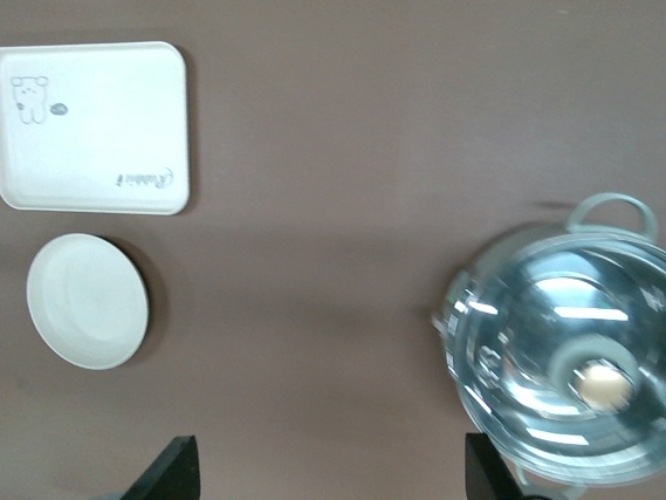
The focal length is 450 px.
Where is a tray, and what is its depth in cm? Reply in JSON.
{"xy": [89, 125], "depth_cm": 62.5}
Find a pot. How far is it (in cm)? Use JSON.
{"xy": [570, 357], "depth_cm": 38.4}
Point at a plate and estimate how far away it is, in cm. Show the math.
Position in the image: (87, 301)
Edge pixels: (87, 235), (87, 368)
Apparent span = 368 - 235 = 133 px
True span ≈ 19.9 cm
Distance = focal length * true span / apparent span = 450 * 19.9 / 133 = 67.3 cm
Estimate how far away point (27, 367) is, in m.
0.727
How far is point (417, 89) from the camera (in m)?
0.533
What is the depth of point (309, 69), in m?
0.555
